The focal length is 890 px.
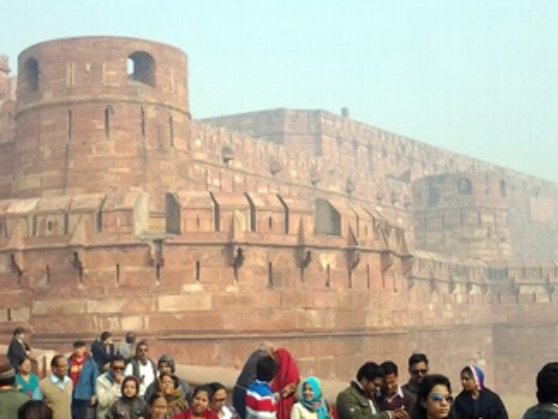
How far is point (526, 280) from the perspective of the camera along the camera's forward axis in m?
38.0

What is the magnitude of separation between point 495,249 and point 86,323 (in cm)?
2764

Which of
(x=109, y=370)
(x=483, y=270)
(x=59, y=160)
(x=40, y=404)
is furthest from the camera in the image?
(x=483, y=270)

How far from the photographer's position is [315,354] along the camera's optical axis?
61.6 feet

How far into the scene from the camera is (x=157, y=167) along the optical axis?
835 inches

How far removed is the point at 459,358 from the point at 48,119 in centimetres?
1902

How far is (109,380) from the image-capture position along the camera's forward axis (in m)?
6.51

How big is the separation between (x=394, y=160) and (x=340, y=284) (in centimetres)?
3211

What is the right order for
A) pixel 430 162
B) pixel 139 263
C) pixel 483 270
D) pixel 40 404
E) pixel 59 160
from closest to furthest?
1. pixel 40 404
2. pixel 139 263
3. pixel 59 160
4. pixel 483 270
5. pixel 430 162

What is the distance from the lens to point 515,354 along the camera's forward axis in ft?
122

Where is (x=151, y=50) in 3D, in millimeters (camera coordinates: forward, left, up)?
(21478, 3058, 3811)

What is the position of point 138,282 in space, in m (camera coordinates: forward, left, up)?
(17.44, 2.78, -1.44)

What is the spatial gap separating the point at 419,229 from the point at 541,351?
8.64 meters

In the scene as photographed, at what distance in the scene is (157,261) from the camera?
1755 cm

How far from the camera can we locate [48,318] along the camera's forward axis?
17.5m

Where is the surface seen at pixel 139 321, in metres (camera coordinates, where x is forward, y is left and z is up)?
(17.30, 2.73, -2.21)

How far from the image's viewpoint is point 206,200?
60.1 ft

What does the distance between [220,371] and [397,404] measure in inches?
230

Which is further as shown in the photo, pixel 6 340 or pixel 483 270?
pixel 483 270

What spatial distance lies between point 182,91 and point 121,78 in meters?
1.88

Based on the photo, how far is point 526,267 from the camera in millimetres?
38295

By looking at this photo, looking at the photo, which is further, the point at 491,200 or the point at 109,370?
the point at 491,200

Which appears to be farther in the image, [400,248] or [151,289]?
[400,248]
